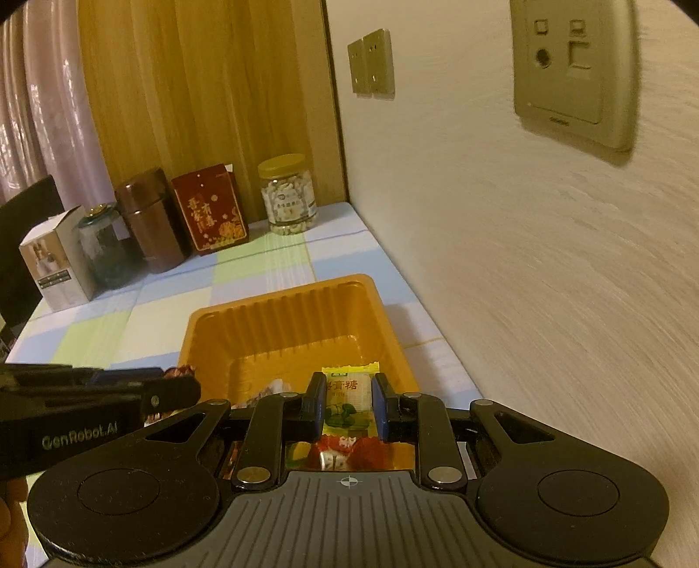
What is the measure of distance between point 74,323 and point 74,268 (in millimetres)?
113

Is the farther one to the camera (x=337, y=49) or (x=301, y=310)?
(x=337, y=49)

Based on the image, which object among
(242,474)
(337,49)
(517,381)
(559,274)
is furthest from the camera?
(337,49)

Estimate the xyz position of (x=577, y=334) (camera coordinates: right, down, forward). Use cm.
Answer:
(13.7, 1.8, 16.0)

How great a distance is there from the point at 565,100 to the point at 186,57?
0.645m

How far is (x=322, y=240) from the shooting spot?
581 millimetres

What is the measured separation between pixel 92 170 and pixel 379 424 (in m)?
1.725

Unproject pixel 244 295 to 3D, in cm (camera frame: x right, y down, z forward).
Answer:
(-15.7, -1.3, 48.6)

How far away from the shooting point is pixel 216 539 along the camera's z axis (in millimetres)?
39

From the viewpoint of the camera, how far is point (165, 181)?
0.528 meters

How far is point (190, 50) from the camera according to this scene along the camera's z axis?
0.430 m

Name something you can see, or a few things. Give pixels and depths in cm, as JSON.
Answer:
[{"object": "yellow candy", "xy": [348, 401], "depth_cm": 13.2}]

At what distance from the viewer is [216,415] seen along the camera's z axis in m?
0.080

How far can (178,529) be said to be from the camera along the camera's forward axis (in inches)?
1.53

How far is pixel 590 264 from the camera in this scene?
13.9 centimetres

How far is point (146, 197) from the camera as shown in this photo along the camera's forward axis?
50.3cm

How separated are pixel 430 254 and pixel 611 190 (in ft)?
0.821

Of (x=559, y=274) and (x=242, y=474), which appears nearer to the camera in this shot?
(x=242, y=474)
